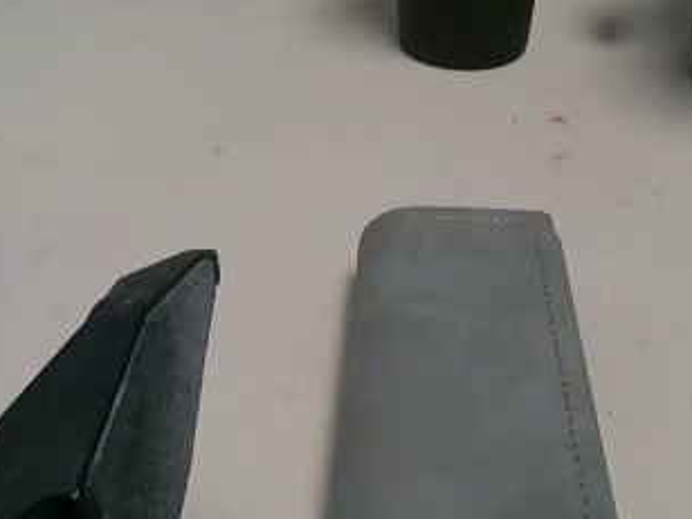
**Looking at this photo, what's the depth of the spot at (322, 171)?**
31.9 cm.

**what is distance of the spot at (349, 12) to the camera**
43.7 cm.

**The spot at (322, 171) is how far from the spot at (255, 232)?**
4.3 cm.

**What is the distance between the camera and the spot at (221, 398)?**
23.3 cm.

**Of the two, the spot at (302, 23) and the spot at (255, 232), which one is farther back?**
The spot at (302, 23).

